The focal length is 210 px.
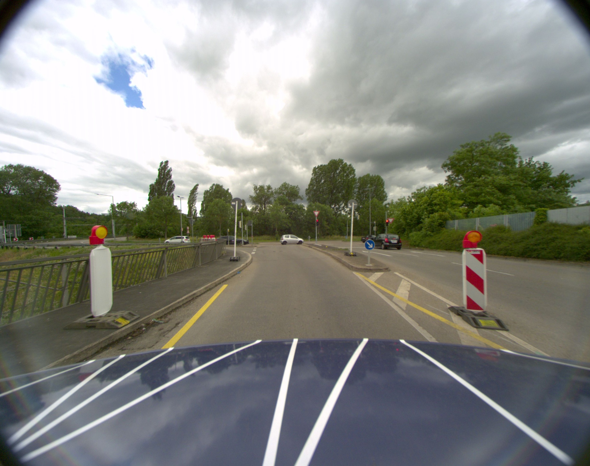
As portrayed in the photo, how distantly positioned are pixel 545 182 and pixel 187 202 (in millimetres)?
75633

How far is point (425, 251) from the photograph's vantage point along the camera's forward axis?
15.5 metres

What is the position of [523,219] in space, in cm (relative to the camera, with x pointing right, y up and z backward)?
(2270, 163, -2069)

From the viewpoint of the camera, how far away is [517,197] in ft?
72.8

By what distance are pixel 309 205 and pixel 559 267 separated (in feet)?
146

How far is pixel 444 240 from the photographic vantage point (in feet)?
54.8

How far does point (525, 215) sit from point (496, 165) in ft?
22.3

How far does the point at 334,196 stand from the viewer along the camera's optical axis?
2603 inches

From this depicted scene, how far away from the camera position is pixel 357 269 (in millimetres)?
7783

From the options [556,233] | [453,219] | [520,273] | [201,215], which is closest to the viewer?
[520,273]

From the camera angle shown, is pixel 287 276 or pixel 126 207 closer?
pixel 287 276

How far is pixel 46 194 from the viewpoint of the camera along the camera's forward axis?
71.4 metres

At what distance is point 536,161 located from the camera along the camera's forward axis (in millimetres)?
26816

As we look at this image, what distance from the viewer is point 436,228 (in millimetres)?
18664

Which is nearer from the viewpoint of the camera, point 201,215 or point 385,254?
point 385,254

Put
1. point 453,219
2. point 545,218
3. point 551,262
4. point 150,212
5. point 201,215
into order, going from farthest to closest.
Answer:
point 201,215
point 150,212
point 453,219
point 545,218
point 551,262

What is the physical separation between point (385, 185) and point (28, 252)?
85.5 metres

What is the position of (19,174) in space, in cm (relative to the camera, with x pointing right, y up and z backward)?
(-8683, 1913, -6500)

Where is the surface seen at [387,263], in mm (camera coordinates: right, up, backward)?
(4023, -1248, -9068)

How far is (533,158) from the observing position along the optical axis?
90.0 feet

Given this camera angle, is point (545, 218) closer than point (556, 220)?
No

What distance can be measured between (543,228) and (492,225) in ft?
11.1

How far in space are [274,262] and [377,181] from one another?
75.9m
